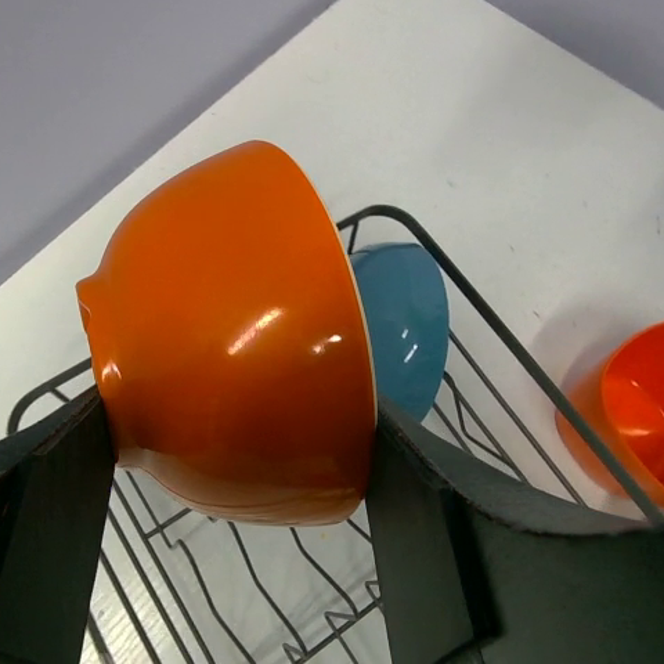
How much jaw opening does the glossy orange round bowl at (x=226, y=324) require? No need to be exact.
6 centimetres.
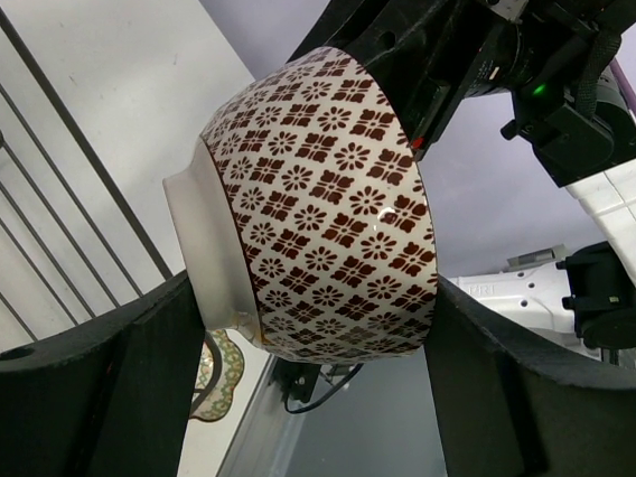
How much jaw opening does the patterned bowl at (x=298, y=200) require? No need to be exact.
7 centimetres.
